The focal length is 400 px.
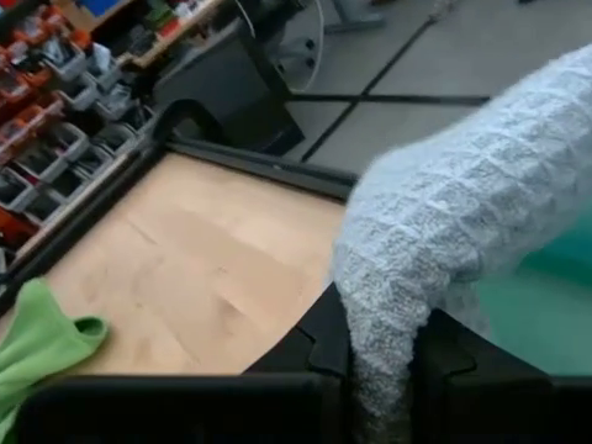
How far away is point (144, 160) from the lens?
615 millimetres

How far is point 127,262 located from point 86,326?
0.309 feet

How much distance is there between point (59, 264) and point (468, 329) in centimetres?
60.7

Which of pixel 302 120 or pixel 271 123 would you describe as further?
pixel 302 120

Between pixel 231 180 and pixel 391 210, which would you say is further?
pixel 231 180

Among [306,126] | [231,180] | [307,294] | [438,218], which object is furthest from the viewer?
[306,126]

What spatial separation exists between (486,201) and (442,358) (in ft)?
0.09

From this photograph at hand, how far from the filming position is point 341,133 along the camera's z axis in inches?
82.25

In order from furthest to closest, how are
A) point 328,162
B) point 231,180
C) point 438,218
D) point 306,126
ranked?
point 306,126 > point 328,162 > point 231,180 > point 438,218

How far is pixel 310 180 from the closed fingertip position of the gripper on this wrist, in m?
0.24

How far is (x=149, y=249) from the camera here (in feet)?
1.47

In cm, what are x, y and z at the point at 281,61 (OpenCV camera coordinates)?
(-10.7, -127.0, 316.9)

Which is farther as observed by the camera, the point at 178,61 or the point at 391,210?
the point at 178,61

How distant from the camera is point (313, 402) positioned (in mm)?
35

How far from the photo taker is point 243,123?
2.02 m

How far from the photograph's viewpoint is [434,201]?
0.07m

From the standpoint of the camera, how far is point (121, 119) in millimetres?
2127

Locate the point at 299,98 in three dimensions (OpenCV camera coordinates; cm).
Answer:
(2.5, -82.5, 267.0)

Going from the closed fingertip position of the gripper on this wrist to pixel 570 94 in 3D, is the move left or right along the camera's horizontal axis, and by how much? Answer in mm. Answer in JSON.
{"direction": "right", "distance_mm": 35}

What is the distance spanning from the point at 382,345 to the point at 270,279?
24.9 cm

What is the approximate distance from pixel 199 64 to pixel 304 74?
117.7cm

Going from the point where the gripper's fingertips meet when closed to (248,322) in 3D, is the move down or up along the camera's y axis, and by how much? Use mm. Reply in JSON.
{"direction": "down", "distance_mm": 53}

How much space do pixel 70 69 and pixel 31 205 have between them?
0.67 m

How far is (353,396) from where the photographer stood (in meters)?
0.07

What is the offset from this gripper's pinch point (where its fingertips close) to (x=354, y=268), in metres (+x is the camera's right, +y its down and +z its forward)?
(-0.007, -0.011, -0.035)

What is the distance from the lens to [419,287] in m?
0.07

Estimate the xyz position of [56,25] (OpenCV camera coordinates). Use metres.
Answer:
(-1.088, -0.896, 1.886)
